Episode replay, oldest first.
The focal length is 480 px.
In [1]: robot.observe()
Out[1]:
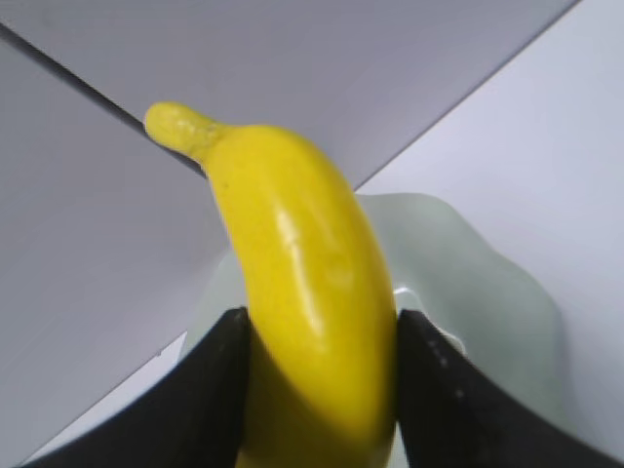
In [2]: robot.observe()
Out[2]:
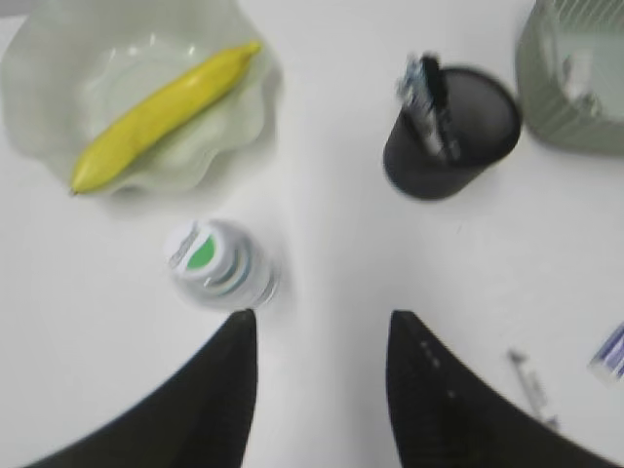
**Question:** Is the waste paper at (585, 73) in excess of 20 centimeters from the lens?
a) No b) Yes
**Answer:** b) Yes

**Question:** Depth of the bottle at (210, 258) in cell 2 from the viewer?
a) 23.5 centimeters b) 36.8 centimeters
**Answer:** a) 23.5 centimeters

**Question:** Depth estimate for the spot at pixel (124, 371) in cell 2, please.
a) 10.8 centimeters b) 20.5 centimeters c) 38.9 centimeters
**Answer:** c) 38.9 centimeters

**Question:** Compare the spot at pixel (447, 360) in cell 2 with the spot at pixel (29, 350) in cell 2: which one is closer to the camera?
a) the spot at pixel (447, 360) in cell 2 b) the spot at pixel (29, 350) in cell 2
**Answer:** a) the spot at pixel (447, 360) in cell 2

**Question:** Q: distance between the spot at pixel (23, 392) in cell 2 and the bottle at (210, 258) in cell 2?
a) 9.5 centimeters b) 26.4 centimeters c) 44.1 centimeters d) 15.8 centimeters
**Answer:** b) 26.4 centimeters

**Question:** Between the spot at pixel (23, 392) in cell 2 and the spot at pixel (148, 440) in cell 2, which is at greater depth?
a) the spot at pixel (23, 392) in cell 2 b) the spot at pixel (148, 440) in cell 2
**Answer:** a) the spot at pixel (23, 392) in cell 2

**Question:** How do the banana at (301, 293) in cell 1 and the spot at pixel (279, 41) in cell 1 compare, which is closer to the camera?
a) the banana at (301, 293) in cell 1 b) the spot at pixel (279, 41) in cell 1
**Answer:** a) the banana at (301, 293) in cell 1

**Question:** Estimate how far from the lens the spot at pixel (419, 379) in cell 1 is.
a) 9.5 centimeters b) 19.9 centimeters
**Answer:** a) 9.5 centimeters

